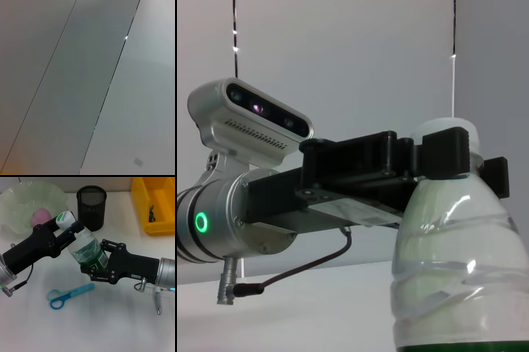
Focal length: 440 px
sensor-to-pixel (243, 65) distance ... 73.5 cm
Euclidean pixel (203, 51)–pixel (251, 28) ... 8.5 cm
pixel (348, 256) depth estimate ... 82.2 cm
